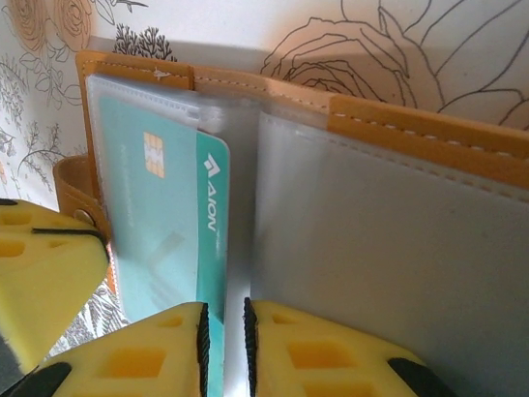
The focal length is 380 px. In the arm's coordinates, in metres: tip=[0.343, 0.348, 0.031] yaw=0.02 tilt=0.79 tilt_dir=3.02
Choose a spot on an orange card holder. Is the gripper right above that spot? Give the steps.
Orange card holder: pixel (432, 131)
Spot straight below the gripper: (227, 318)
Offset right in the image ≈ 0.037 m
Offset up in the image ≈ 0.051 m
Image right, in the arm's axes = (cos(yaw), sin(yaw)) = (cos(0.02), sin(0.02)) = (1.000, 0.020)
Image up, in the arm's axes = (-sin(yaw), cos(yaw)) = (-0.020, 1.000)
Move = offset right × image right + offset up × image up = 0.037 × (1.000, 0.020) + 0.051 × (-0.020, 1.000) = (0.036, 0.052) m
New position = tip + move = (0.343, 0.348) + (0.036, 0.052) = (0.379, 0.400) m
Distance to move = √(0.036² + 0.052²) = 0.063 m
Lined up (within 0.02 m)? 0.063 ≥ 0.02, so no
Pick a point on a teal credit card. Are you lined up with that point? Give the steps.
Teal credit card: pixel (161, 223)
Spot straight below the gripper: (227, 318)
Offset right in the image ≈ -0.024 m
Offset up in the image ≈ 0.018 m
Image right, in the arm's axes = (cos(yaw), sin(yaw)) = (cos(0.02), sin(0.02)) = (1.000, 0.020)
Image up, in the arm's axes = (-sin(yaw), cos(yaw)) = (-0.020, 1.000)
Move = offset right × image right + offset up × image up = -0.024 × (1.000, 0.020) + 0.018 × (-0.020, 1.000) = (-0.024, 0.018) m
New position = tip + move = (0.343, 0.348) + (-0.024, 0.018) = (0.319, 0.366) m
Distance to move = √((-0.024)² + 0.018²) = 0.030 m
Lined up (within 0.02 m)? 0.030 ≥ 0.02, so no
